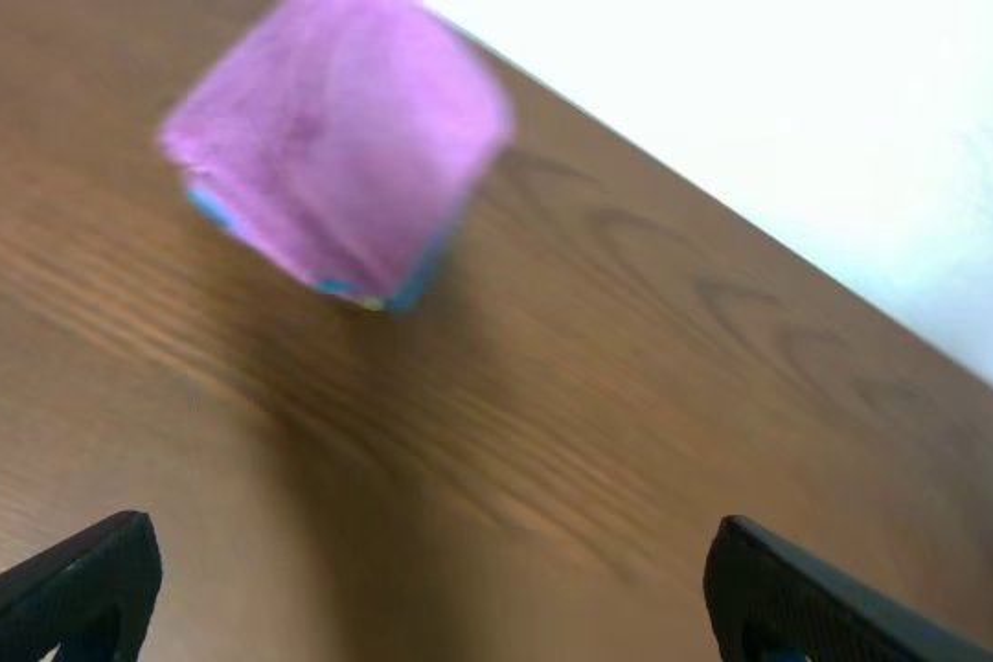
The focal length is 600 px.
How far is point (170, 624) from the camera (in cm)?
27.5
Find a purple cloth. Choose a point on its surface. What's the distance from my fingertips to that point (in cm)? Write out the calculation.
Where the fingertips would meet: at (422, 543), depth ≈ 9.5 cm
Purple cloth: at (339, 129), depth ≈ 26.2 cm
Forward = object depth - fingertip depth = 26.2 - 9.5 = 16.7 cm
Right of the fingertips ≈ -3.8 cm
Down from the fingertips ≈ -12.2 cm
Distance = √(forward² + right² + down²) = √(16.7² + (-3.8)² + (-12.2)²) = 21.0 cm
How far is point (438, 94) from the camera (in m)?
0.286
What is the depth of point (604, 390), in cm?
42.3
